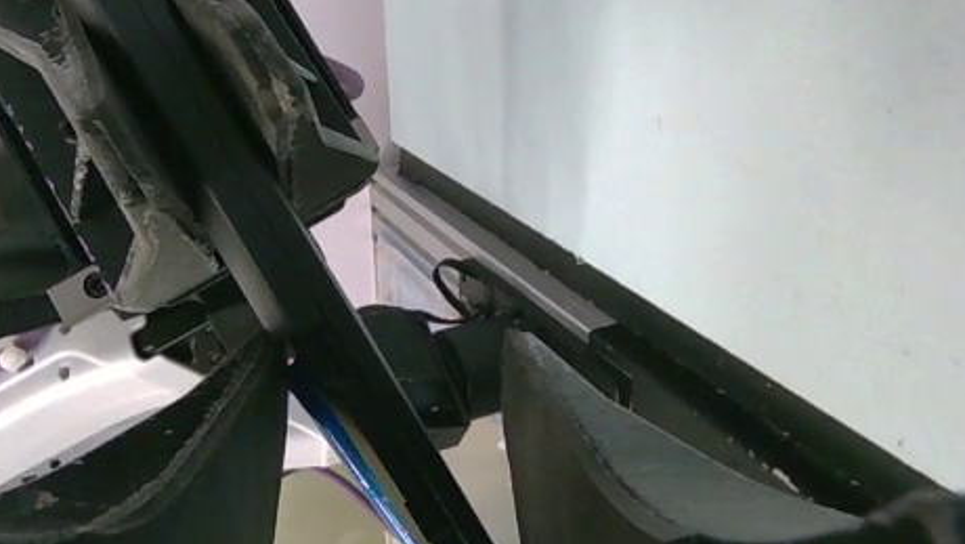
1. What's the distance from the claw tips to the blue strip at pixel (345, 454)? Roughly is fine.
The fingertips are 0.02 m from the blue strip at pixel (345, 454).
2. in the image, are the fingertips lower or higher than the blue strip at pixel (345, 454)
In the image, the fingertips appear higher than the blue strip at pixel (345, 454).
